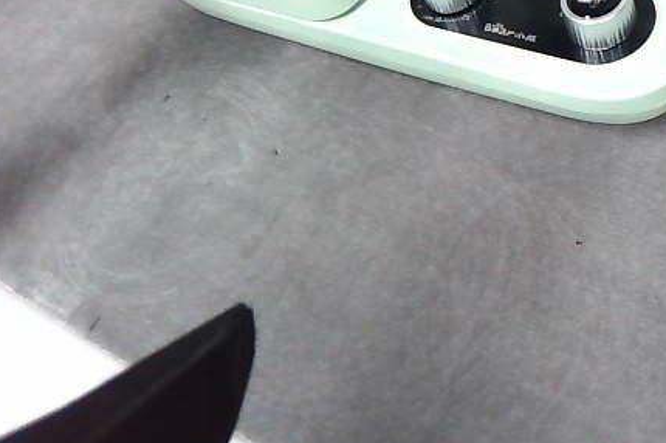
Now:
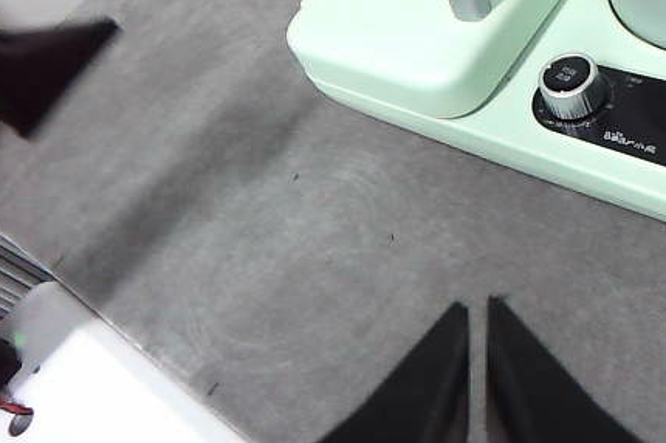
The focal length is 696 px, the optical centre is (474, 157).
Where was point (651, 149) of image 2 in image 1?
[531, 38]
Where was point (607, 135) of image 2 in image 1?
[488, 27]
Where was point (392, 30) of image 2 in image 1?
out of view
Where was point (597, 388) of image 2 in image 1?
[490, 281]
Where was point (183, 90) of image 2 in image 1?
[33, 13]
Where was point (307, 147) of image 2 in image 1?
[177, 66]
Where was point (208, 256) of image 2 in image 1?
[77, 189]
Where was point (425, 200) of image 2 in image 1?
[308, 112]
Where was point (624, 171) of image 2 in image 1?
[507, 63]
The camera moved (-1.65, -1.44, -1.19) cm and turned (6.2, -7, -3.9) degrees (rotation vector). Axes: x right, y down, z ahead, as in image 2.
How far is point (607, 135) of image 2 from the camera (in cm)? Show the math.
Match in image 1: (488, 27)
Lens distortion: small
Without the rotation = (488, 27) rotated by (-6.2, 7, 3.9) degrees = (579, 107)
Shift in x = 579 - 607 = -28 px
Pixels from centre = 579 - 474 = 105 px
Depth = (focal length × move right - pixels from centre × move ahead) / shift = (696 × (-1.65) - 105 × (-1.19)) / (-28) = (-1148.4 - (-124.95)) / (-28) = -1023.45 / (-28) = 36.6 cm
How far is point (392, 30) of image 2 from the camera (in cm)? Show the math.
Match in image 1: out of view, so can't triangulate
Depth ≈ 43.8 cm
